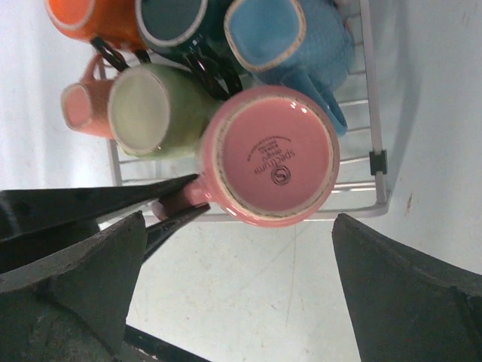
To switch this shot from landscape to portrait, suppose you rotate it a quarter turn to the right, clockwise. Would the green cup near (163, 108) then sit below or above the pink cup near (269, 147)?
Above.
With image x growing to the right, if the target is the green cup near (163, 108) and the gripper is at the pink cup near (269, 147), is the error (target x minus gripper x) positive or negative?
Negative.
